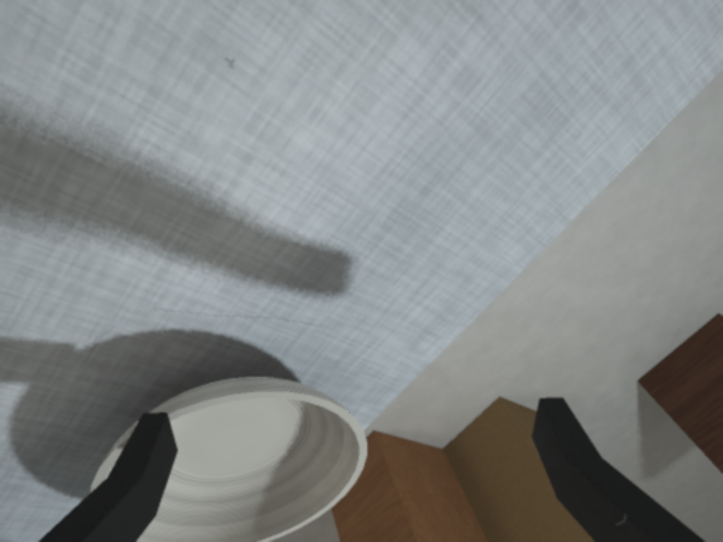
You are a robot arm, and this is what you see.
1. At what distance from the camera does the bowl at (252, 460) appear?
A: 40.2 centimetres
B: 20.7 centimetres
B: 20.7 centimetres
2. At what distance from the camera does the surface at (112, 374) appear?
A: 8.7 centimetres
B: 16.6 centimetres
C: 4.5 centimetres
B: 16.6 centimetres
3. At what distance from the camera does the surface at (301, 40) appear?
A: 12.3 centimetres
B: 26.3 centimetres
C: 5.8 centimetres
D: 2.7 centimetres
A: 12.3 centimetres
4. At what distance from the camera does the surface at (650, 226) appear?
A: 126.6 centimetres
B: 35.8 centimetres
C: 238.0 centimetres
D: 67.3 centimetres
A: 126.6 centimetres
